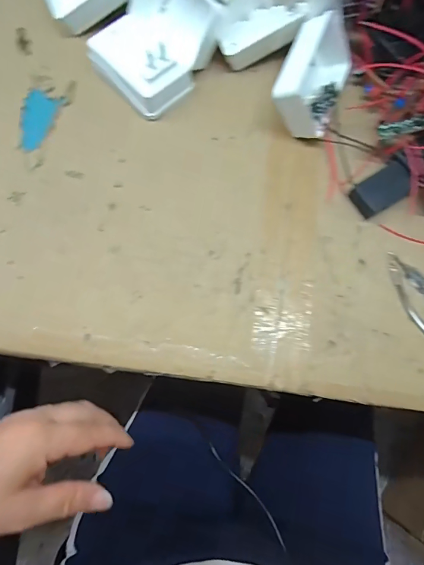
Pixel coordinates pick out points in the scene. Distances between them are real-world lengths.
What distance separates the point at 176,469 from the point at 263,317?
0.253 metres

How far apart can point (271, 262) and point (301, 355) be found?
0.079 m

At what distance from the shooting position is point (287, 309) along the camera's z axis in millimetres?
290

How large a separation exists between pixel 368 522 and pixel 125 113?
519mm

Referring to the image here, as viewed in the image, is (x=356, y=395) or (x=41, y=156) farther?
(x=41, y=156)

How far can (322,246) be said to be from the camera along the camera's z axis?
0.306 m

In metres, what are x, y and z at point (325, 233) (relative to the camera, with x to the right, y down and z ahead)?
(0.096, -0.042, 0.309)

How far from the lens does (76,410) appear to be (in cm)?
27.7

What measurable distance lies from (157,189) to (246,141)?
92mm

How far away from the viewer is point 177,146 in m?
0.327

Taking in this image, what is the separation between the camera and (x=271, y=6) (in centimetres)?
33.9

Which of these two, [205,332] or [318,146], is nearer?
[205,332]

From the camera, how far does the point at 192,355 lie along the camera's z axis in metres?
0.279

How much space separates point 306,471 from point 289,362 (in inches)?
10.14

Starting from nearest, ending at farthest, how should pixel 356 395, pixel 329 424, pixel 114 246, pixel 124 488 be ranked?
pixel 356 395
pixel 114 246
pixel 124 488
pixel 329 424

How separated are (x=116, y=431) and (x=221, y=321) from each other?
0.117m

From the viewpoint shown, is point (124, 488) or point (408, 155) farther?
point (124, 488)

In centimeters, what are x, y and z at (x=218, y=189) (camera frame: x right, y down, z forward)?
(0.6, -8.1, 31.4)

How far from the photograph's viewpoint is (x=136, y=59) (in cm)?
31.1

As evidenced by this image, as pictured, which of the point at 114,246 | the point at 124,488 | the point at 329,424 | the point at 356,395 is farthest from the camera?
the point at 329,424

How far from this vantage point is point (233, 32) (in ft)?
1.152

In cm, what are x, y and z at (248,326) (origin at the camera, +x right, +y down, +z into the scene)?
(2.9, 3.4, 28.6)

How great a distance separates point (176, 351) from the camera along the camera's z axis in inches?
11.01
